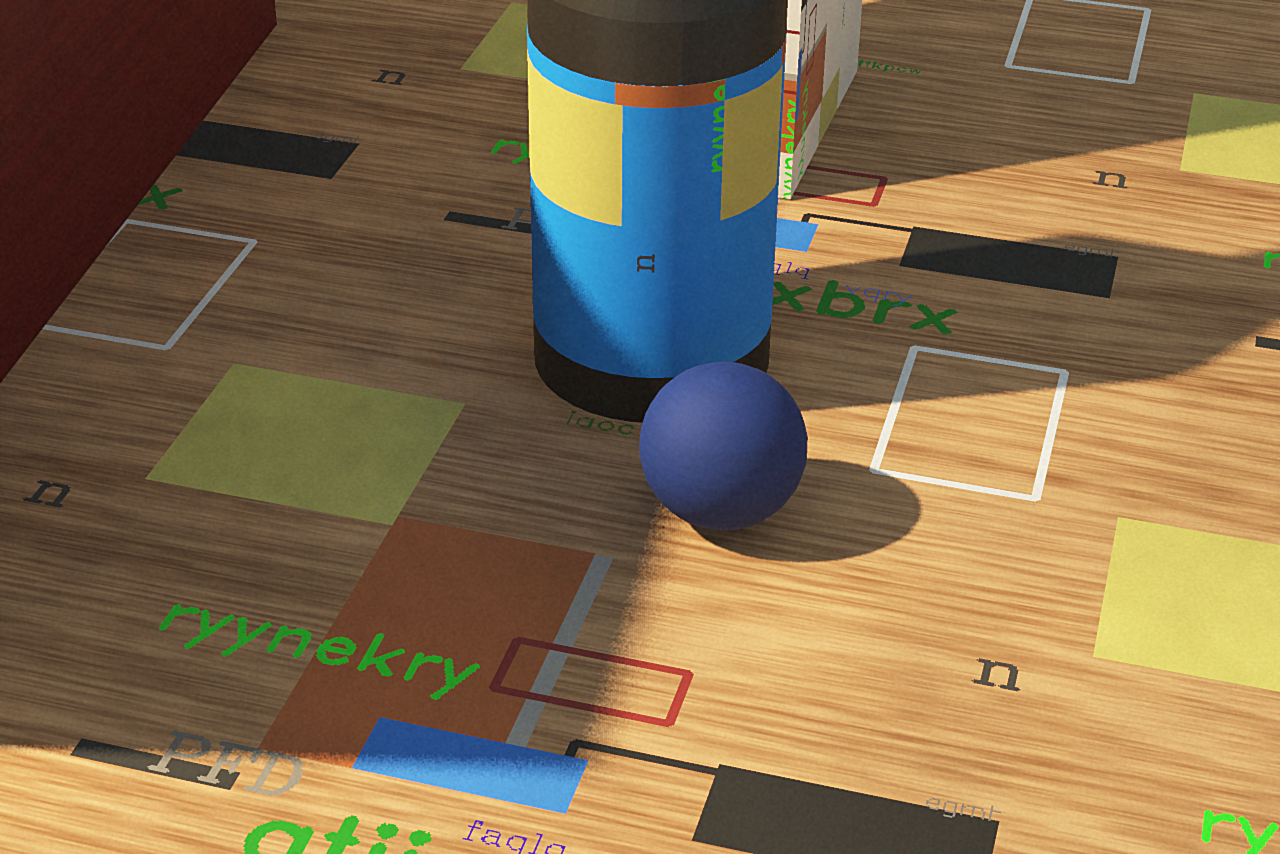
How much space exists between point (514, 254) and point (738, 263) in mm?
112

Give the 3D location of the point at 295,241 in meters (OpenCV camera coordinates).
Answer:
(-0.106, -0.057, 0.693)

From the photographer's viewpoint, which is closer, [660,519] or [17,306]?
[660,519]

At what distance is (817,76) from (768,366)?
127 mm

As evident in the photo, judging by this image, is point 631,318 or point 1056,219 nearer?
point 631,318

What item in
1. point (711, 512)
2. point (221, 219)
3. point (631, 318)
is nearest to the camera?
point (711, 512)

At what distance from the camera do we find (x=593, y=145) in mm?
572

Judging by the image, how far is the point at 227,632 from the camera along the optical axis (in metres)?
0.545

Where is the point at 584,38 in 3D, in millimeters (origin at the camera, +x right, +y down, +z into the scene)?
(-14, -96, 556)

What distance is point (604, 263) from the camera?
591 millimetres

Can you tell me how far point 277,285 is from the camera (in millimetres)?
673

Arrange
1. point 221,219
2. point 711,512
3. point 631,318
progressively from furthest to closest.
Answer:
point 221,219 → point 631,318 → point 711,512

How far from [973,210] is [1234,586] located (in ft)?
0.624

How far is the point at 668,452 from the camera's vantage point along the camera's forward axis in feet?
1.826

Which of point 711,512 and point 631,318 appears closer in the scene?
point 711,512

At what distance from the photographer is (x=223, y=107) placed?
76.4cm

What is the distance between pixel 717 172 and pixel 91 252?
213 millimetres

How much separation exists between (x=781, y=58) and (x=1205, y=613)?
17.6 centimetres

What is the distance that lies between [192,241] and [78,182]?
0.043m

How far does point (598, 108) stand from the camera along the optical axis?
0.565m

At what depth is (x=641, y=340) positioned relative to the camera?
1.974 feet

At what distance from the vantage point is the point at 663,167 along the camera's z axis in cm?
57.1

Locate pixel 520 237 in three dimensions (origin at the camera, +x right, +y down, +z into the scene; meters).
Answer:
(-0.037, -0.059, 0.697)
